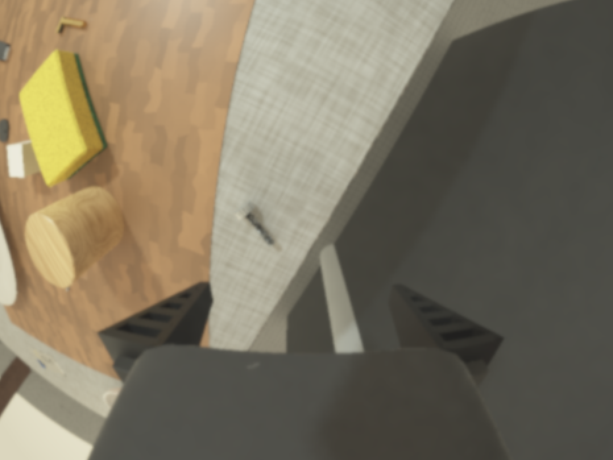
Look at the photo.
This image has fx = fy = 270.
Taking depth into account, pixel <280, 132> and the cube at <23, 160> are 23 centimetres apart.
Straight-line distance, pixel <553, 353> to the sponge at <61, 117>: 45 centimetres.
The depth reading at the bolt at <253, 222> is 18 centimetres.
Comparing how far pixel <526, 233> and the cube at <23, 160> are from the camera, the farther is pixel <526, 233>.
